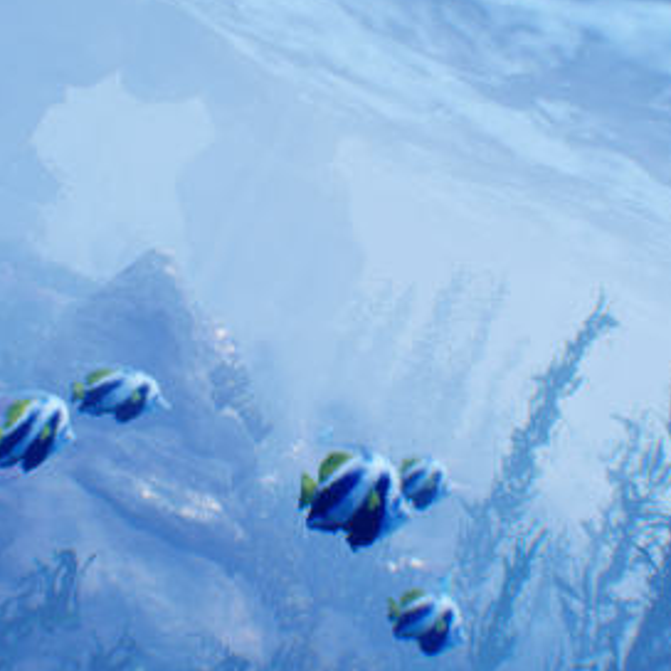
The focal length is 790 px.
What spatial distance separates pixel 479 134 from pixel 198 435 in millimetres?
18666

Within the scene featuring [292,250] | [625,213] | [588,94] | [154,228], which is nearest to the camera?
[588,94]

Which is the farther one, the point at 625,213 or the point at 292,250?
the point at 292,250

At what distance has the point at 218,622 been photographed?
1256cm

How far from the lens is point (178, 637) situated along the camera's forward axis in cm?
1163

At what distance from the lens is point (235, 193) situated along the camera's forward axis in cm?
3874

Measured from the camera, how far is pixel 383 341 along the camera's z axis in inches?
1422

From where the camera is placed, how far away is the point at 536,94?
2191 cm

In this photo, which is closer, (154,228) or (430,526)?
(430,526)

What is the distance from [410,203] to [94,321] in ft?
153

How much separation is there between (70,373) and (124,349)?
3.85 ft

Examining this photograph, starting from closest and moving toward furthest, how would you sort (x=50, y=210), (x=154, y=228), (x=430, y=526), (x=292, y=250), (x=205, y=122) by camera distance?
(x=430, y=526), (x=292, y=250), (x=50, y=210), (x=154, y=228), (x=205, y=122)

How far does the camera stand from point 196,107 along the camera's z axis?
59252mm

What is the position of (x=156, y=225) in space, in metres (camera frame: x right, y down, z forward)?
(-15.20, -9.53, 64.52)

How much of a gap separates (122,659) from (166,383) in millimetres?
5924

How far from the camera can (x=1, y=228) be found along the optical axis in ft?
97.3

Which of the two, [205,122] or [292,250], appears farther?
[205,122]

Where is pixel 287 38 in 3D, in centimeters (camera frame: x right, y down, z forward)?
(-175, -1075, 2688)

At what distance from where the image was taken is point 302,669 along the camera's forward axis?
41.1 feet

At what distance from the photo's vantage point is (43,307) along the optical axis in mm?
22461

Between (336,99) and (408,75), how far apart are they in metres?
9.18

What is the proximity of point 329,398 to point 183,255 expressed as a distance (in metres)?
29.4

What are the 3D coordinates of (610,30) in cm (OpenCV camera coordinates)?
(554, -629, 1587)
